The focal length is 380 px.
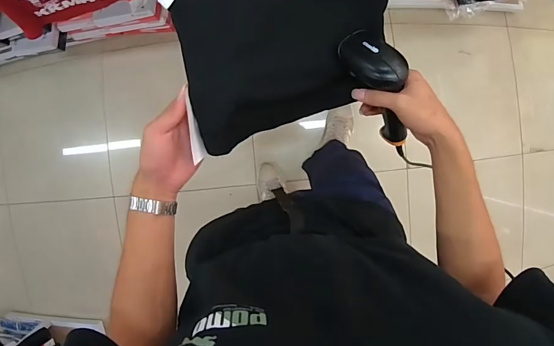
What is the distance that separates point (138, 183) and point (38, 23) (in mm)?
584

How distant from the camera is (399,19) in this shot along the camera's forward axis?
1310 mm

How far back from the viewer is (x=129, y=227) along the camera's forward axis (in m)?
0.44

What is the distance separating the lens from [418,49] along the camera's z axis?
1.34 m

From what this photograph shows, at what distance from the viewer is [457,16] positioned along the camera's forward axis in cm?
127.1

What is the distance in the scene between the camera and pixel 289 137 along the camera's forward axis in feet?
4.45

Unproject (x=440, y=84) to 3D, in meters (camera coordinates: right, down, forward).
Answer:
(0.650, -0.349, 1.381)

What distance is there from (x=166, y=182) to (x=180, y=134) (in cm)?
5.9

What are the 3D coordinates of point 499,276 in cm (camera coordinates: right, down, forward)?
(28.1, 13.8, 41.1)

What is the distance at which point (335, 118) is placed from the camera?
4.282ft

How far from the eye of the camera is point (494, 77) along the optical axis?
1.33 m

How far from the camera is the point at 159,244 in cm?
44.2

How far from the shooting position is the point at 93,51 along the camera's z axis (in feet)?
4.32

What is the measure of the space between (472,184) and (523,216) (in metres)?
1.25

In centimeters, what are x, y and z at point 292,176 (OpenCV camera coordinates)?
(5.6, 1.4, 134.9)
